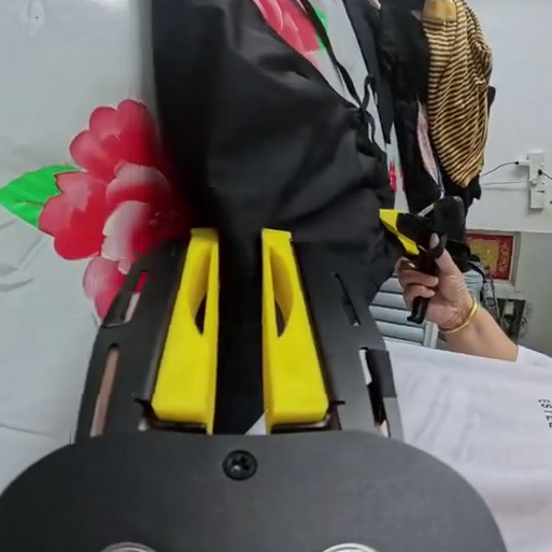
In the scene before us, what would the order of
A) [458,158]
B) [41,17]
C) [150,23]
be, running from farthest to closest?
[458,158] → [150,23] → [41,17]

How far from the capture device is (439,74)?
625 millimetres

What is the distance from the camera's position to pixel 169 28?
0.428 feet

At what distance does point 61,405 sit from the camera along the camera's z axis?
0.425ft

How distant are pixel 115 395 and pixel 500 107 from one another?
84.87 inches

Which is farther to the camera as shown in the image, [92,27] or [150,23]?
[150,23]

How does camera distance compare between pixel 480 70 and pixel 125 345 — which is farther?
pixel 480 70

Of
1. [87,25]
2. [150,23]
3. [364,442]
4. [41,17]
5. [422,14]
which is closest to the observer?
[364,442]

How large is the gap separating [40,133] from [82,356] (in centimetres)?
11.6

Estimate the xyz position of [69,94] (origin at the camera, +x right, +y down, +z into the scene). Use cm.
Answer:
(-10.3, -8.8, 11.0)

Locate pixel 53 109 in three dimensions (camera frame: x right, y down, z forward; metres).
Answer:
(-0.108, -0.078, 0.105)

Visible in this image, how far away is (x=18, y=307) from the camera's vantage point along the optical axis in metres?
0.109

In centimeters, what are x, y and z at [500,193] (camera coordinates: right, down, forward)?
(143.8, -45.9, 157.4)

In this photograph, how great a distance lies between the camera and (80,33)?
10.3cm

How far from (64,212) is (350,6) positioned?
0.591 metres

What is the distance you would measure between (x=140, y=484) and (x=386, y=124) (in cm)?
72.0

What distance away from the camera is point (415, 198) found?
0.817m

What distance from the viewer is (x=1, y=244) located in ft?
0.326

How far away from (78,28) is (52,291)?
5.54 inches

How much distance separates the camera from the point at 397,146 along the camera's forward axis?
70.6 cm

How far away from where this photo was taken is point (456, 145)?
29.47 inches

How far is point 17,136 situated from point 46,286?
0.242 ft

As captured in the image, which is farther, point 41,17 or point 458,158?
point 458,158
